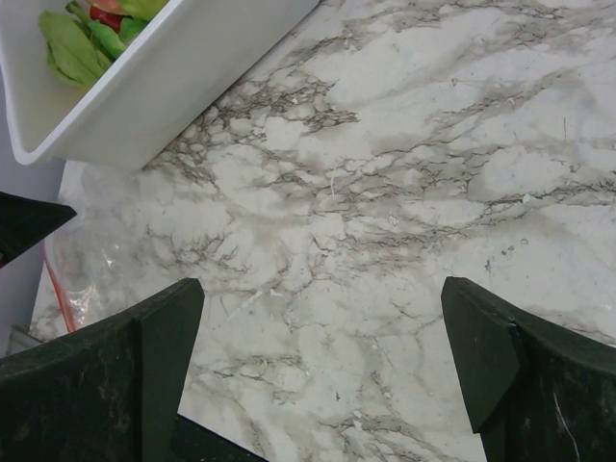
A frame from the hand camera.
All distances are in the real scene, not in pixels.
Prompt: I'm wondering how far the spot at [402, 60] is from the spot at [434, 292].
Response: 23.8 cm

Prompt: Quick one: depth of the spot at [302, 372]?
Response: 43.9 cm

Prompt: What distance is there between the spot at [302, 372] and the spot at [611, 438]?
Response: 40.3 cm

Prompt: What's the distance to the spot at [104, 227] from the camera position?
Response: 65.9 cm

